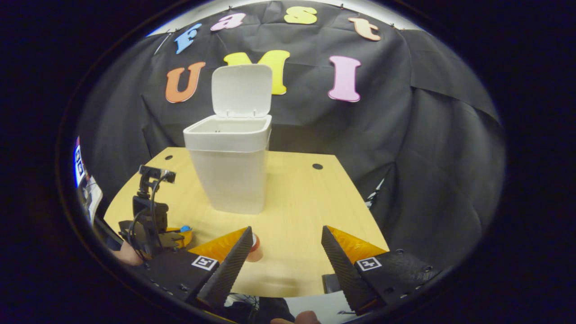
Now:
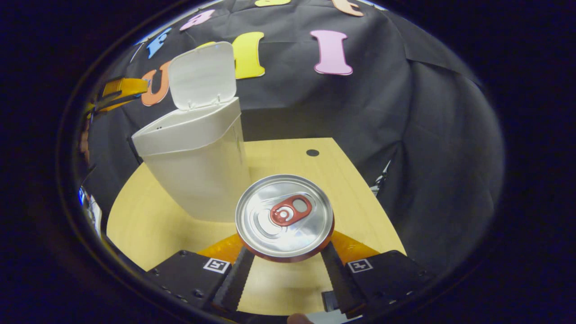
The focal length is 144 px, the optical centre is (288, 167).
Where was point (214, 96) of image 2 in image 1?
[250, 110]
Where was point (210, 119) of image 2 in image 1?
[261, 133]
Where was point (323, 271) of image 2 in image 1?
[325, 260]
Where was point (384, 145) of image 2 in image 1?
[379, 164]
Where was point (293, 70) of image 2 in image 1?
[310, 94]
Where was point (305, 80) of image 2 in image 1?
[318, 103]
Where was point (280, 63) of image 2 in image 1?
[299, 85]
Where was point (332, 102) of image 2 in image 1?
[339, 124]
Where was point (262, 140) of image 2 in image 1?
[274, 151]
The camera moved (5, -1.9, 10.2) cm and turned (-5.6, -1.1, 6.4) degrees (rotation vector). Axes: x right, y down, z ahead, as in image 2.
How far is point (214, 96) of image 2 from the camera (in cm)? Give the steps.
Match in image 1: (250, 110)
Lens distortion: too large to triangulate
Depth by eye: about 27.7 cm
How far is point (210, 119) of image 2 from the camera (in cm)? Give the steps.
Match in image 1: (261, 133)
Lens distortion: too large to triangulate
Depth by eye: about 17.0 cm
